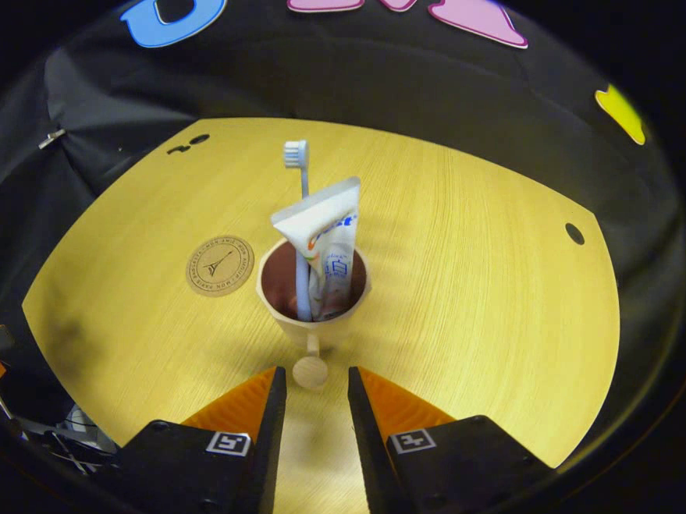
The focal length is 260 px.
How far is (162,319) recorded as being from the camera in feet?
0.76

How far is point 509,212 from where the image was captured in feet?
1.12

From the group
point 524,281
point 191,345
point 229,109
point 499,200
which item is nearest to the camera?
point 191,345

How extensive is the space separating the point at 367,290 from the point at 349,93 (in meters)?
0.45

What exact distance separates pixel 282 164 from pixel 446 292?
335 millimetres

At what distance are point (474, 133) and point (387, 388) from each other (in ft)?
1.63

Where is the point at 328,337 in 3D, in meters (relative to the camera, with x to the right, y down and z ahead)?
(-0.009, 0.063, 0.166)

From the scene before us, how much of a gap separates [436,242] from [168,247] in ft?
1.19

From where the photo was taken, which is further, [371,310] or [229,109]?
[229,109]

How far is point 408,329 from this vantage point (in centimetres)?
23.8

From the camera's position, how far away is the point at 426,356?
0.727ft

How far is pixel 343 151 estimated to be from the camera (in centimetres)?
41.7

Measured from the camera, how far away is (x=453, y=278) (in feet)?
0.90

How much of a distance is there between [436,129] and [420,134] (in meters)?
0.04

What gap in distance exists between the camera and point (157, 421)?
0.181 feet

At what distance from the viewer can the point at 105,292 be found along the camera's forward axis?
0.805 feet

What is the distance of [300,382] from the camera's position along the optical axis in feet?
0.40

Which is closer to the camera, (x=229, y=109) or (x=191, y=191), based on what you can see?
(x=191, y=191)

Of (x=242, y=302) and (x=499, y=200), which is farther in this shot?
(x=499, y=200)

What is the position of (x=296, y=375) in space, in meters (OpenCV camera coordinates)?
(-0.024, 0.075, 0.124)

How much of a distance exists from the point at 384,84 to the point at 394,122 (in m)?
0.10

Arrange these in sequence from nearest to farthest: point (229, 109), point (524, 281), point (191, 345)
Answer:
point (191, 345), point (524, 281), point (229, 109)

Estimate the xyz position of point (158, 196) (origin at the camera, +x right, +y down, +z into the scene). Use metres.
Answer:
(-0.333, -0.131, 0.361)
